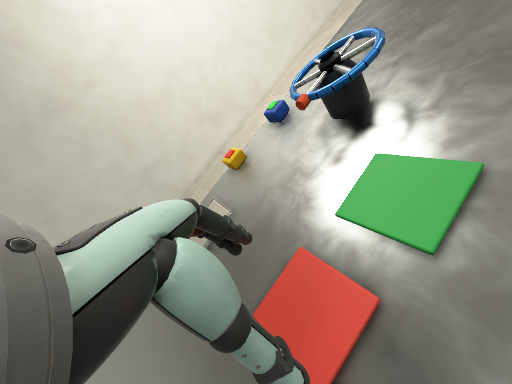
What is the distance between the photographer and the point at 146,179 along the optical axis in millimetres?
2941

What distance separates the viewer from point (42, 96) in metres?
2.226

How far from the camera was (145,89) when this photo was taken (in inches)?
105.54

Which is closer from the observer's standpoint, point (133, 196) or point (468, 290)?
point (468, 290)

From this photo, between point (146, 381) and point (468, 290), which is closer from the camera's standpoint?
point (468, 290)

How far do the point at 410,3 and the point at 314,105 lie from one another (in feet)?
1.258

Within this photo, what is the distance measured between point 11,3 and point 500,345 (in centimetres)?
363.7

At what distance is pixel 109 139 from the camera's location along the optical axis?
8.575 feet

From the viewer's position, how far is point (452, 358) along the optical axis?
181 millimetres

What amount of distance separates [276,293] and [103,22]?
3.355m

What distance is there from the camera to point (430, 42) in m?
0.433

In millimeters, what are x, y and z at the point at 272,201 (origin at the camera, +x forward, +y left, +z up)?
(455, -36, -21)

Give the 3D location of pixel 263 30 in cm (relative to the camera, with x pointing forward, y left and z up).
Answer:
(328.9, -11.8, 254.6)

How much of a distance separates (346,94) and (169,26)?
3.198 metres

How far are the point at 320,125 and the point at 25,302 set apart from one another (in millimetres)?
543

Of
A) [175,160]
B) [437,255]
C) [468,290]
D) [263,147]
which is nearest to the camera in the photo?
[468,290]

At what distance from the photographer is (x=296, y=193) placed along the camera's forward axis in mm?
423

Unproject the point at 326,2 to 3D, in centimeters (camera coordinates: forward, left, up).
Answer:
(375.9, -127.0, 341.5)

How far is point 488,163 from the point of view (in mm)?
247

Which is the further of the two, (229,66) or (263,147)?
(229,66)

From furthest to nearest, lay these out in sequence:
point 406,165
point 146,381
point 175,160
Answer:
point 175,160, point 146,381, point 406,165

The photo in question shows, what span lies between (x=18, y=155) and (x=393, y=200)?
3.389 m

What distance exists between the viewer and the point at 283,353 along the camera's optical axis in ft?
0.299
